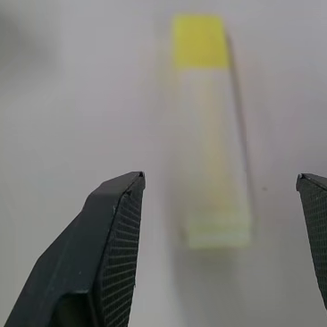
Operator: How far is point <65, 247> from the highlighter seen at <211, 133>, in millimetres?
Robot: 99 mm
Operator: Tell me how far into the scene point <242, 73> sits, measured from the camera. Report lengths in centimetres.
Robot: 17.1 cm
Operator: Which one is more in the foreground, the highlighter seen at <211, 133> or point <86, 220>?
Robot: point <86, 220>
